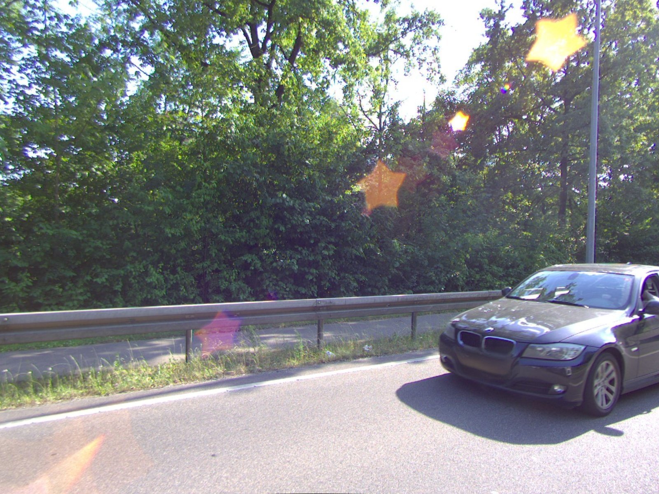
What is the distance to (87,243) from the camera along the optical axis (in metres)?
8.00

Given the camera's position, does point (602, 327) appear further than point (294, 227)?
No

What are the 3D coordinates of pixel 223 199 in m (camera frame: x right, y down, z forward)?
(-2.38, -1.01, 8.99)

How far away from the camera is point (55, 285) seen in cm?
727

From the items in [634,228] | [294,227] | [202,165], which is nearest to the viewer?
[294,227]

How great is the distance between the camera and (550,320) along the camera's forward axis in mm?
5910

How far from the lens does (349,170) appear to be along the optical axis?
11465 millimetres

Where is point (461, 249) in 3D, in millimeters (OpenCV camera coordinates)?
(4186, 80, 13004)

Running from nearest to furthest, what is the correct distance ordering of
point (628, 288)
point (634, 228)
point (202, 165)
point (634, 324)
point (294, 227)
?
1. point (634, 324)
2. point (628, 288)
3. point (294, 227)
4. point (202, 165)
5. point (634, 228)

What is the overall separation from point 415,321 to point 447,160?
6.56 metres

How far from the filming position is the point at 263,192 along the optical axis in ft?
34.5

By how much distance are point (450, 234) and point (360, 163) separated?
14.0 feet

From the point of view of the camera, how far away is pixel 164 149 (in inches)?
414

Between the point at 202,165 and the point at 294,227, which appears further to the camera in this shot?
the point at 202,165

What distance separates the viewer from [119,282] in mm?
8170

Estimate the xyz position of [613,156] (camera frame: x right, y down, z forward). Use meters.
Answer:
(11.72, -3.58, 17.07)

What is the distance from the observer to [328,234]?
34.1 feet

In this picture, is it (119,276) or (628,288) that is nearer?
(628,288)

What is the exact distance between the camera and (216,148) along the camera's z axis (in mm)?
8904

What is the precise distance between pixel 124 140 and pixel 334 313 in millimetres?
7796

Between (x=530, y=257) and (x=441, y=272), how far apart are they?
481 centimetres

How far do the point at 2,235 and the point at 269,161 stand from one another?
603 centimetres

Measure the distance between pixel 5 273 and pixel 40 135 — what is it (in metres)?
3.25
